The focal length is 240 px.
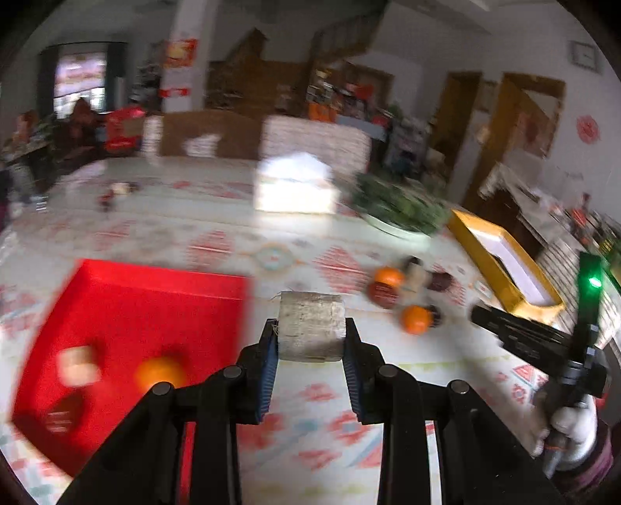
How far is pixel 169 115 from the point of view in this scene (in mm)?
717

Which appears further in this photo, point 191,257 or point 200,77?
point 200,77

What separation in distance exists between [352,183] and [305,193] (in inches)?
10.64

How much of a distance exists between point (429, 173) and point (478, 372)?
3732 millimetres

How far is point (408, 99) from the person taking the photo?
3450 mm

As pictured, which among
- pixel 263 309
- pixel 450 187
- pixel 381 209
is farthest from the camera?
pixel 450 187

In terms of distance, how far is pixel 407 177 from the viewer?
347.9cm

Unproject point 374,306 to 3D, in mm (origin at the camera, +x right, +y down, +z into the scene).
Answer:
(79, 66, 283)

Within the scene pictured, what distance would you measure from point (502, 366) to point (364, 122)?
9.509 feet

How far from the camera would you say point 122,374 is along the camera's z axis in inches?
5.79

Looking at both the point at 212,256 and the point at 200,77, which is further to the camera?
the point at 200,77

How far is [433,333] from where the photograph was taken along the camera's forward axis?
26.0cm

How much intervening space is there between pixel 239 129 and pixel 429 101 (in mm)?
3891

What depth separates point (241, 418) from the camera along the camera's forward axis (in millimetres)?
62

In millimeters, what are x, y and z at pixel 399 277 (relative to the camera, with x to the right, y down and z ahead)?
(114, 31, 295)

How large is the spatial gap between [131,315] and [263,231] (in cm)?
23.1

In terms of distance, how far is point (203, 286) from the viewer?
23.6cm

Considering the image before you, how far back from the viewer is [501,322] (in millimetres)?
170

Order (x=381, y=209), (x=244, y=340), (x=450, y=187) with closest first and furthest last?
(x=244, y=340) → (x=381, y=209) → (x=450, y=187)

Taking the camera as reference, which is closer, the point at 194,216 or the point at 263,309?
the point at 263,309

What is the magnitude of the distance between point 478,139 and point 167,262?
3.118m

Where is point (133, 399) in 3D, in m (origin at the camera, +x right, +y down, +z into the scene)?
(-0.152, 0.123, 0.134)

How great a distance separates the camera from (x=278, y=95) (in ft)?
10.169
